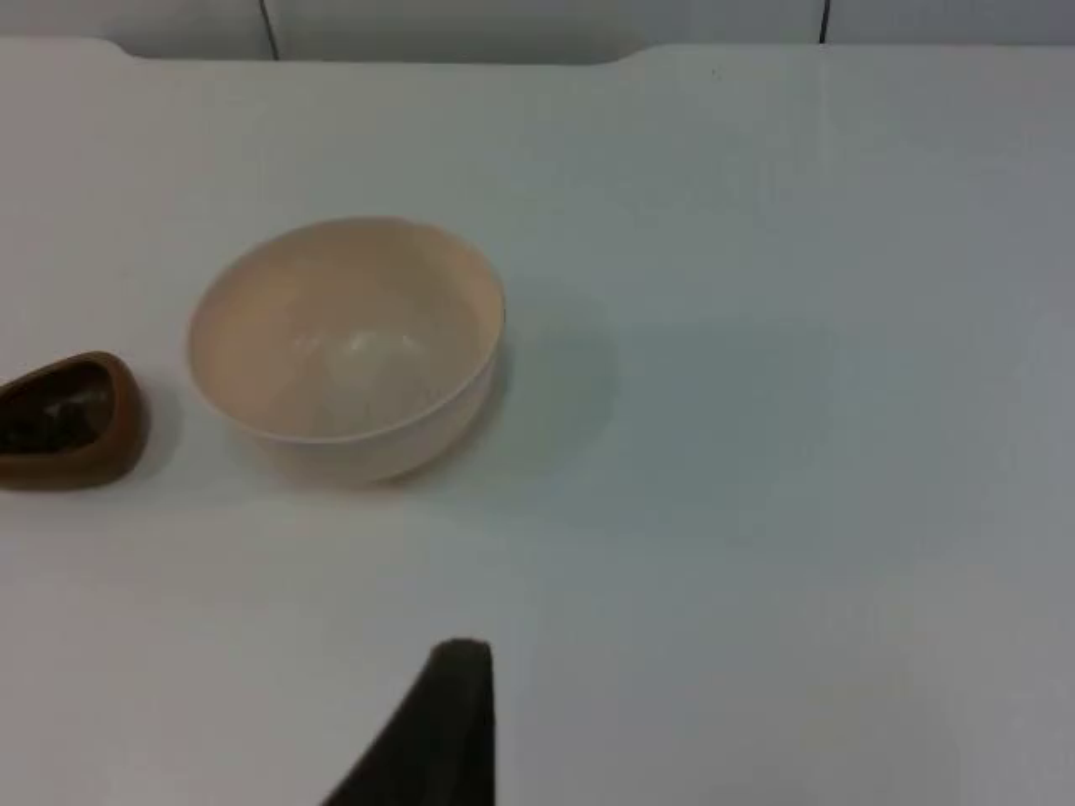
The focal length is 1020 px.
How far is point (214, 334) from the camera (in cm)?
47.9
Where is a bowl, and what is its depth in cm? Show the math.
Position in the image: (348, 334)
Edge pixels: (219, 279), (487, 390)
Size in pixels = √((487 - 219)² + (390 - 279)²) = 290 px
Real size ≈ 14.0 cm
Depth = focal length · real size / size in pixels = 1020 · 14.0 / 290 = 49.2 cm
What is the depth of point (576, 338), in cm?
54.3
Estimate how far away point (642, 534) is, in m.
0.459
